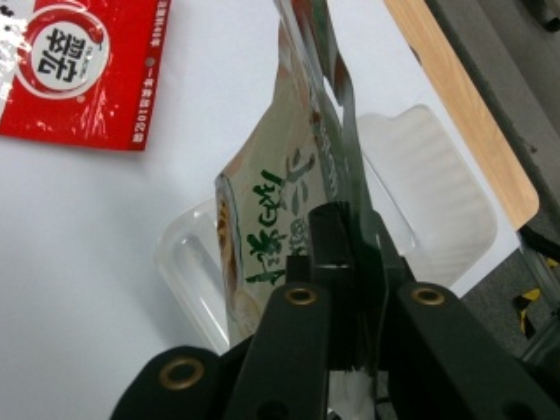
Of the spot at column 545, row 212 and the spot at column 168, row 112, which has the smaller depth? spot at column 168, row 112
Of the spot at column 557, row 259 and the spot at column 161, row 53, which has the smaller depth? spot at column 161, row 53
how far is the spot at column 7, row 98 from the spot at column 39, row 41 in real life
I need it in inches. 2.1
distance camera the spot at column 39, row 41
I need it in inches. 12.1
